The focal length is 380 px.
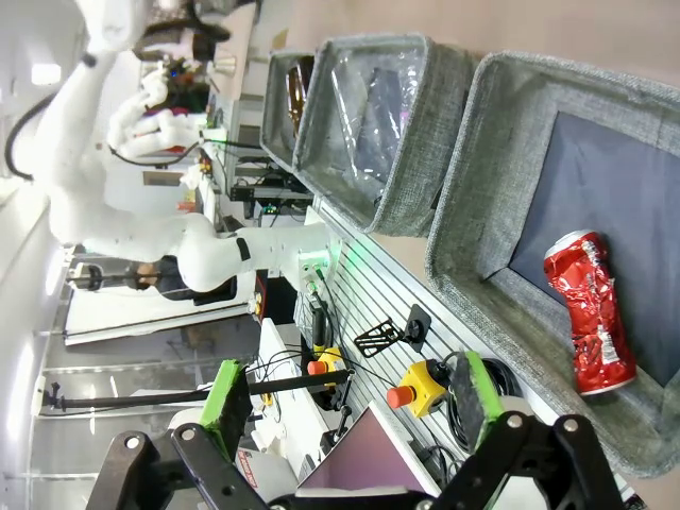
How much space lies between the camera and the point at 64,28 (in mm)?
3052

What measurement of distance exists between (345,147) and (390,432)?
21.61 inches

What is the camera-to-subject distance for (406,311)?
75.8cm

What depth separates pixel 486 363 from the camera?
55.8 centimetres

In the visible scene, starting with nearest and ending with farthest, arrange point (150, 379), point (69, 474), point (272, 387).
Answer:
point (272, 387)
point (69, 474)
point (150, 379)

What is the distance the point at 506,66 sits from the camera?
0.887 ft

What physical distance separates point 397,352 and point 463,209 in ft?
1.615

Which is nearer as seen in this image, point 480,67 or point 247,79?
point 480,67

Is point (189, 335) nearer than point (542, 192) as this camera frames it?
No

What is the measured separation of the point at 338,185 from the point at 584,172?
14.18 inches

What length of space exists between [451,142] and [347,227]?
1.948 feet

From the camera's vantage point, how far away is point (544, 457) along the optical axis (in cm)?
8.5

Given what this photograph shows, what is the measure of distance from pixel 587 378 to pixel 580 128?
20.6cm

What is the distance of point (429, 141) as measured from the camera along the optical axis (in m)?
0.362

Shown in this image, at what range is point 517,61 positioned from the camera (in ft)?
0.836

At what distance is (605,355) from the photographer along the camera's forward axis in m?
0.227

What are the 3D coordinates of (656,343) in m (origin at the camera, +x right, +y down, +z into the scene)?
(0.247, 0.064, 0.225)

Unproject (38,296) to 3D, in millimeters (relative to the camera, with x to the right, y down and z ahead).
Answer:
(-3139, 361, 3142)

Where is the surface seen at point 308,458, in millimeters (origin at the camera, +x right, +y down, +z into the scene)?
(-92, 564, 1013)

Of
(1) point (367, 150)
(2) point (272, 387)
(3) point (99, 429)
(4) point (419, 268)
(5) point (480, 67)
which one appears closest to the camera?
(5) point (480, 67)

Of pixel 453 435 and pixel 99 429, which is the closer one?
pixel 453 435

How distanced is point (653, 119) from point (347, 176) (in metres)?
0.457

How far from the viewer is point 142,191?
3952 mm
